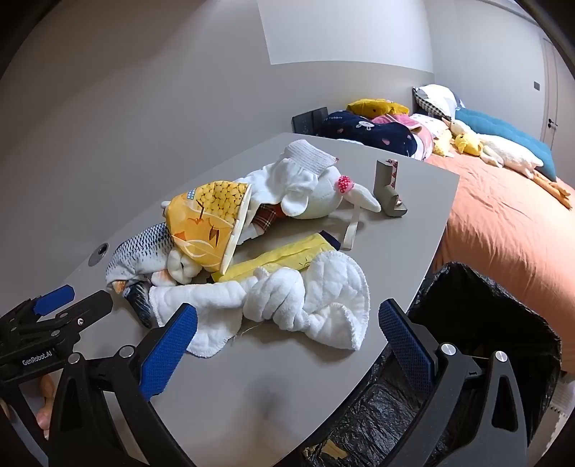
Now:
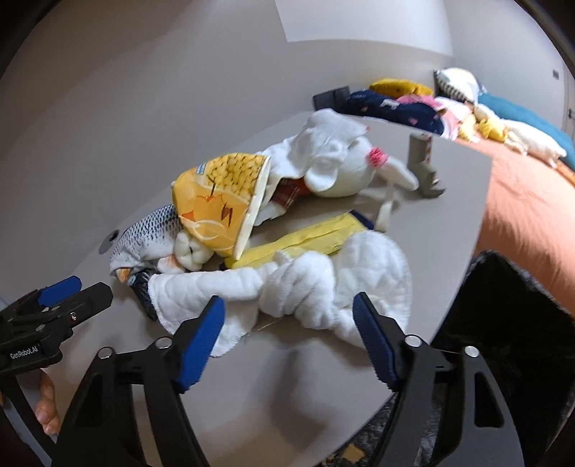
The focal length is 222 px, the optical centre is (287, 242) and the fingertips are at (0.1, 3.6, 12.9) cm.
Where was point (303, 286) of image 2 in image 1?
[279, 296]
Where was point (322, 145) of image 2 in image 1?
[296, 175]
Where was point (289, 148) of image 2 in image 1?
[268, 175]
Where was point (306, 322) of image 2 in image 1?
[281, 325]
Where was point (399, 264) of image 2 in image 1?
[359, 277]
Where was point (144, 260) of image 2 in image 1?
[138, 274]
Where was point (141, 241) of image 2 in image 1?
[136, 256]
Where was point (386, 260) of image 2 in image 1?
[346, 274]
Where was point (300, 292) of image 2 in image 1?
[276, 301]
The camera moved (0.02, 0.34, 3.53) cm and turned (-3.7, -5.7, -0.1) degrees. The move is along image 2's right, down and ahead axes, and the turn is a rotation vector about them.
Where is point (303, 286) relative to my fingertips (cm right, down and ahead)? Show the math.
Same point in image 1: (279, 296)
Lens distortion: small
Without the rotation = (279, 296) rotated by (3.7, 5.7, 0.1) degrees = (301, 281)
Disparity in y = 281 − 286 = -5 px, too small to triangulate
Estimated depth ≈ 13.5 cm
Right of the camera = (x − centre x) × depth ÷ focal length = (303 − 287) × 13.5 ÷ 222 = 1.0 cm
Down from the camera = (y − centre y) × depth ÷ focal length = (286 − 242) × 13.5 ÷ 222 = 2.7 cm
From the fingertips = (right, down, depth) − fingertips = (1.0, 2.7, 13.5) − (0.1, 3.6, 12.9) = (0.9, -0.9, 0.6) cm
Between the fingers? maybe
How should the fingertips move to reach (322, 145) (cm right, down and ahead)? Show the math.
Same point in image 1: (296, 175)
Lens distortion: too large to triangulate
Estimated depth ≈ 19.6 cm
Right of the camera ≈ 3.4 cm
Down from the camera ≈ -9.3 cm
From the fingertips = (right, down, depth) − fingertips = (3.4, -9.3, 19.6) − (0.1, 3.6, 12.9) = (3.3, -12.9, 6.7) cm
Between the fingers? no
